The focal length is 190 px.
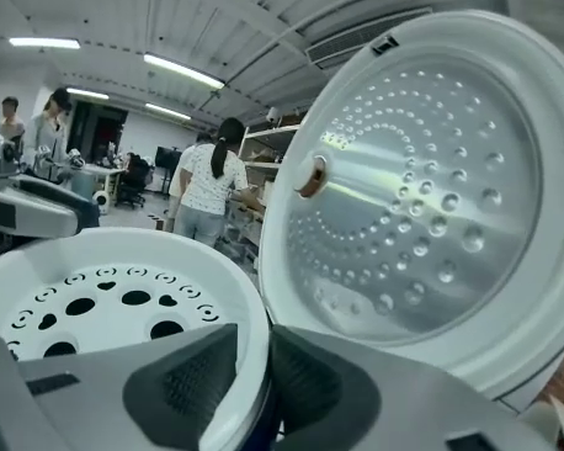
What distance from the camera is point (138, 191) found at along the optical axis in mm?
3346

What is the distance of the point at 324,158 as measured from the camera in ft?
0.603

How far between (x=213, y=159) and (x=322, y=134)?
1318mm

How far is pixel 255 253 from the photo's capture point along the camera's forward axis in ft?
6.232

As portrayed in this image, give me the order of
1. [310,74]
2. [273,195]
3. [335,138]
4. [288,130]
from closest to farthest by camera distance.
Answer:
[335,138] < [273,195] < [288,130] < [310,74]

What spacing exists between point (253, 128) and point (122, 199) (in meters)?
3.272

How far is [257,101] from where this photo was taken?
3347 millimetres

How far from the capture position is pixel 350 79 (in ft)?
0.540

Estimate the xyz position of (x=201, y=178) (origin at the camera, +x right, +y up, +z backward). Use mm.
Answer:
(-614, 375, -1329)

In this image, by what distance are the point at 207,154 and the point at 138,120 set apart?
499.8 cm

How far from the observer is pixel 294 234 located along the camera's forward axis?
0.195 metres

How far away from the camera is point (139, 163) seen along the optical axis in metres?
3.341

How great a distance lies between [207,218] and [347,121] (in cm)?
139.3

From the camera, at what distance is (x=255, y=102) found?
339.3 centimetres

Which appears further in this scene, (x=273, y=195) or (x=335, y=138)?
(x=273, y=195)

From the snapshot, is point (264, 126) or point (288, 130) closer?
point (288, 130)

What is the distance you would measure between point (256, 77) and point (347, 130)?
10.683 ft

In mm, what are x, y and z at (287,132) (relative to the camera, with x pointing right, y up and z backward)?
(78, 1013, -1933)

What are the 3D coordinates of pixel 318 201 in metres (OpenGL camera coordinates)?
(0.034, 0.022, -0.173)

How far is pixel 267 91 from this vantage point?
9.505ft

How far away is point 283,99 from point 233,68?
3.426 ft

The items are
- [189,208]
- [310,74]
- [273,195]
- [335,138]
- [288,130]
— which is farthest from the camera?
[310,74]

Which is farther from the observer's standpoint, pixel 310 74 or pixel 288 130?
pixel 310 74
